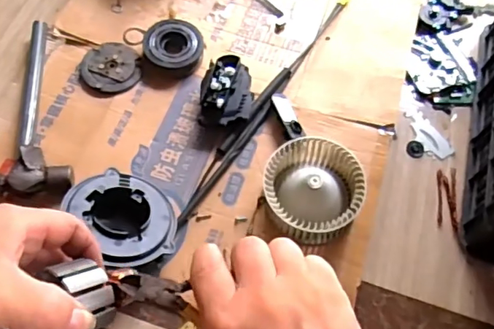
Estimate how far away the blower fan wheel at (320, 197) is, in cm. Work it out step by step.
Endpoints: (314, 136), (314, 245)
Real size ≈ 16.1 cm
Size in pixels = 245 − 136 = 109 px
Focal length ≈ 520 px
Depth = focal length × real size / size in pixels = 520 × 16.1 / 109 = 76.8 cm
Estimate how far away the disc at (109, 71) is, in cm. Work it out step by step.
Endpoints: (78, 69), (141, 69)
Real size ≈ 11.1 cm
Size in pixels = 141 − 78 = 63 px
Depth = focal length × real size / size in pixels = 520 × 11.1 / 63 = 91.6 cm
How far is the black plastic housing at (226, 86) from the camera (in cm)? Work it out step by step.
Endpoints: (226, 54), (226, 126)
Real size ≈ 11.9 cm
Size in pixels = 126 − 54 = 72 px
Depth = focal length × real size / size in pixels = 520 × 11.9 / 72 = 85.9 cm
